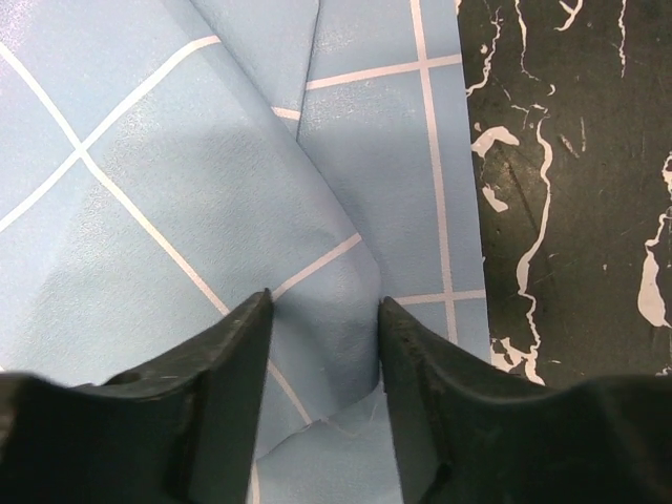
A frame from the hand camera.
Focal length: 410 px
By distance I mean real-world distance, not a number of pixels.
(1) How far are point (x=169, y=137) and point (x=488, y=370) from each other?
Solution: 12.2 cm
(2) What depth does the camera see point (x=636, y=170) at?
Solution: 13.9 cm
(3) At what distance from the camera does point (x=169, y=137) appear?
Solution: 14.1 cm
(4) Find the distance between point (x=293, y=344) and the camera.
Solution: 14.7 cm
(5) From this vantage point, how far off is point (x=488, y=370)?
Solution: 8.4 cm
